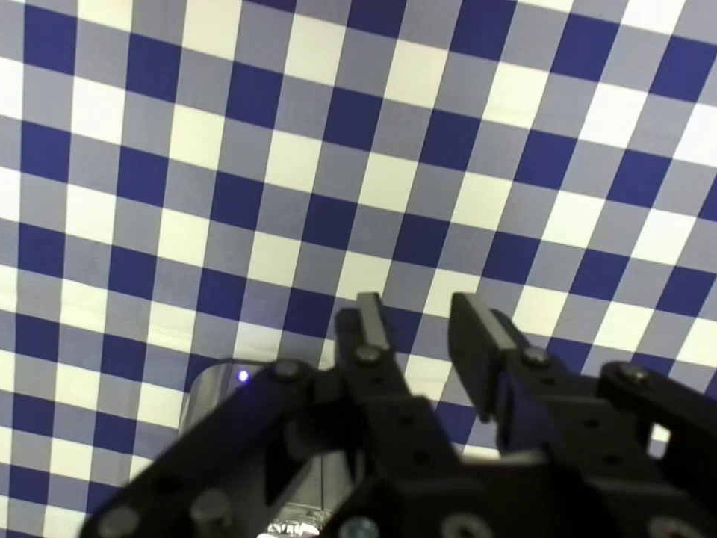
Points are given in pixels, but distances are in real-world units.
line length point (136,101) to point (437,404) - 38.2 centimetres
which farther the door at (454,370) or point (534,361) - Can't see any door
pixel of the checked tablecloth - (100,194)
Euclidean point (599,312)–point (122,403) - 45.5 centimetres
